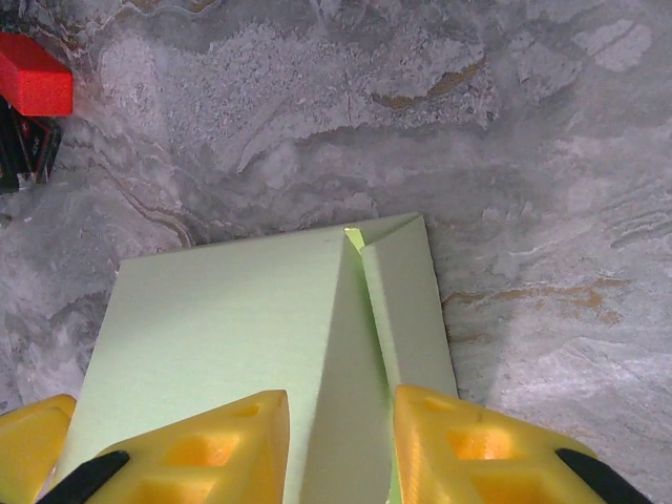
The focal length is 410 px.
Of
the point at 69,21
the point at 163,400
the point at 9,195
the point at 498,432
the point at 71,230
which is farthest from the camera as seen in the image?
the point at 9,195

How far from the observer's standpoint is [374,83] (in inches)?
5.72

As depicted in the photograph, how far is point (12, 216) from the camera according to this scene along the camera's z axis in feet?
1.325

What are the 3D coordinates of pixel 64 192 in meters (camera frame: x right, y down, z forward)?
(-0.214, -0.047, 0.319)

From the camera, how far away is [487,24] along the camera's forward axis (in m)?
0.120

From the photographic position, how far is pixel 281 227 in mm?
191

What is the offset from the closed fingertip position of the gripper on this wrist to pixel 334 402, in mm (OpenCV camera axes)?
(-2, 4, 15)

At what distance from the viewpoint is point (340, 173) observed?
16.4 cm

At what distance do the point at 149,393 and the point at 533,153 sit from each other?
153mm

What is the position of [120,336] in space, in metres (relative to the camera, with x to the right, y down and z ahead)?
(-0.093, 0.036, 0.175)

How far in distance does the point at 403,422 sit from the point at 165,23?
0.696 ft

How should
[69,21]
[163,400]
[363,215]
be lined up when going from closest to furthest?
1. [163,400]
2. [363,215]
3. [69,21]

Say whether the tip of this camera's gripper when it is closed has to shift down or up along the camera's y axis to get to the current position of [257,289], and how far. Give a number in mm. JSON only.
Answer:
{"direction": "up", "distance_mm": 24}

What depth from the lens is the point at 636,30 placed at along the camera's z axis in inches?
3.99

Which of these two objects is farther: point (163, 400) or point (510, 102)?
point (163, 400)

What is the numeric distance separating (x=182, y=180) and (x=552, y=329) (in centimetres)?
19.3

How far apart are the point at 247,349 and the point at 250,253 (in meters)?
0.033

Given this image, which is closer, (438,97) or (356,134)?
(438,97)

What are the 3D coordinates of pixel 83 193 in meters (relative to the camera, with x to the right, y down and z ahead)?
(-0.187, -0.043, 0.300)

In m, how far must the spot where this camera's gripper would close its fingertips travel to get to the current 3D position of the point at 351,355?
0.023

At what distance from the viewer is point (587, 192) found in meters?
0.117

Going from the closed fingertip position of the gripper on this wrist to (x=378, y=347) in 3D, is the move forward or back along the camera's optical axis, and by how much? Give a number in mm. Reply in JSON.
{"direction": "forward", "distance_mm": 30}

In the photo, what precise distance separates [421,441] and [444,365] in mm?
87

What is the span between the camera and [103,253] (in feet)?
1.007

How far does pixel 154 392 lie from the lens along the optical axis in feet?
0.481

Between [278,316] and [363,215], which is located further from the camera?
[363,215]

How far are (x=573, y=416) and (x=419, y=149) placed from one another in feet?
0.341
